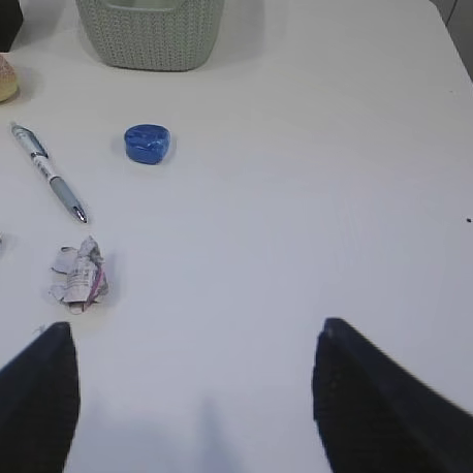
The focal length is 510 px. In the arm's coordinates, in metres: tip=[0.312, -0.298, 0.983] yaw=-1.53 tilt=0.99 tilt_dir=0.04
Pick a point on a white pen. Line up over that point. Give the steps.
White pen: at (23, 134)
Where the gripper would land: (188, 464)
Error right in the image: about -0.150 m
Error up in the image: about 0.286 m
Image right, in the arm's axes = (cos(yaw), sin(yaw)) = (cos(-1.53), sin(-1.53)) = (0.041, -0.999)
Image up, in the arm's axes = (-sin(yaw), cos(yaw)) = (0.999, 0.041)
Move = error right * image right + error up * image up = -0.150 * (0.041, -0.999) + 0.286 * (0.999, 0.041) = (0.280, 0.162) m
New position = tip + move = (0.312, -0.298) + (0.280, 0.162) = (0.592, -0.136) m
Length of the move = sqrt(0.280^2 + 0.162^2) = 0.323 m
Lined up already (within 0.02 m)? 0.323 >= 0.02, so no
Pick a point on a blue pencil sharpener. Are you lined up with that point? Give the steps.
Blue pencil sharpener: at (147, 139)
Where the gripper would land: (188, 464)
Error right in the image: about -0.035 m
Error up in the image: about 0.274 m
Image right, in the arm's axes = (cos(yaw), sin(yaw)) = (cos(-1.53), sin(-1.53)) = (0.041, -0.999)
Image up, in the arm's axes = (-sin(yaw), cos(yaw)) = (0.999, 0.041)
Move = error right * image right + error up * image up = -0.035 * (0.041, -0.999) + 0.274 * (0.999, 0.041) = (0.272, 0.046) m
New position = tip + move = (0.312, -0.298) + (0.272, 0.046) = (0.584, -0.252) m
Length of the move = sqrt(0.272^2 + 0.046^2) = 0.276 m
Lined up (within 0.02 m)? 0.276 >= 0.02, so no
